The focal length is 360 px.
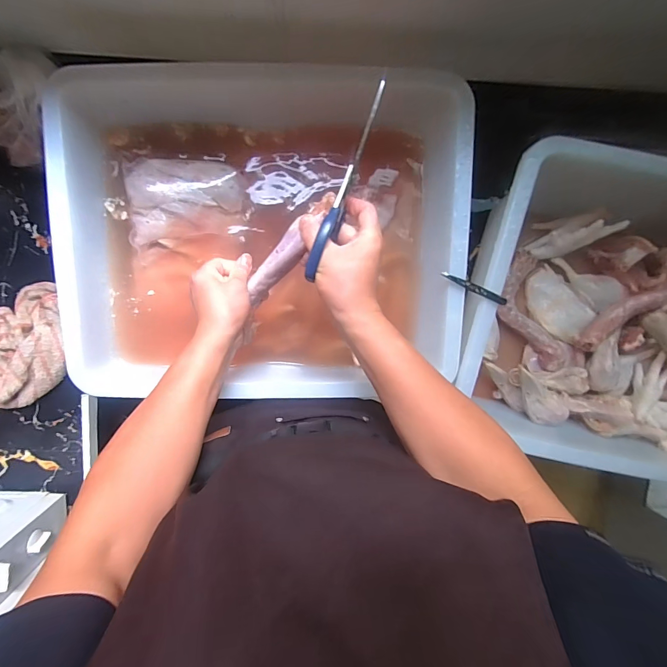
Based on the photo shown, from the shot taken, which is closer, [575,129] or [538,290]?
[538,290]

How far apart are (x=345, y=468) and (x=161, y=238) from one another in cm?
39.5

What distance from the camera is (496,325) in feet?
1.920

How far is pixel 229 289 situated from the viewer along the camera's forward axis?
1.370ft

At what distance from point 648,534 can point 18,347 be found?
1716mm

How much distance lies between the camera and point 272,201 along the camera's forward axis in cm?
50.6

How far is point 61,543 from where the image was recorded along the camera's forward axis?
253 millimetres

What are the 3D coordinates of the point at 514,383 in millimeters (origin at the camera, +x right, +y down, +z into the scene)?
(270, 80, 568)

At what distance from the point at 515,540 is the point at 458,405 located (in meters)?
0.154

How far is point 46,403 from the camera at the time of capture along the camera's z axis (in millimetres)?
546

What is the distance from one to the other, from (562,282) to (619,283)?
0.081 meters

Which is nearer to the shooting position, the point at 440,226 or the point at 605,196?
the point at 440,226

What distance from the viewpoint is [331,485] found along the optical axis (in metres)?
0.256

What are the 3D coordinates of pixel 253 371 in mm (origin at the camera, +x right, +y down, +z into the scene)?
(-119, 58, 521)

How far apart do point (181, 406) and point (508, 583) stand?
0.301 m

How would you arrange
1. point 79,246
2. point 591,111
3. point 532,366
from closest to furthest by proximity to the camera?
point 79,246 < point 532,366 < point 591,111

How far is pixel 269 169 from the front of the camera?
505 millimetres

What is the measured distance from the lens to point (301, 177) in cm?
50.9

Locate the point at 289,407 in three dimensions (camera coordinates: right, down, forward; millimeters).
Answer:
(-57, 94, 441)

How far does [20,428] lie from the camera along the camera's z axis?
0.549 m

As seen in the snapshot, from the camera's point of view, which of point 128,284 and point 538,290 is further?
point 538,290

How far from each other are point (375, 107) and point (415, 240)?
0.700 ft

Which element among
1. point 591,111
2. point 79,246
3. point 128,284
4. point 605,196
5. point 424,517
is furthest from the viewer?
point 591,111
